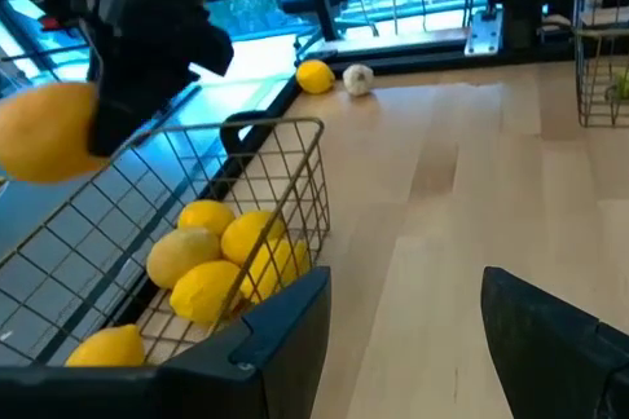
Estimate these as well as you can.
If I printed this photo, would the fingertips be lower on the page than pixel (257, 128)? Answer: Yes.
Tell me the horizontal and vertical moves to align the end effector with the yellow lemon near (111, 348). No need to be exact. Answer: Needs 23 cm left and 17 cm down to point at the yellow lemon near (111, 348).
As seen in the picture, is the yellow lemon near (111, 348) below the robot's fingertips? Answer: Yes.
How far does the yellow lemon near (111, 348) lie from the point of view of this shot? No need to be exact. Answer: 34 cm, roughly.
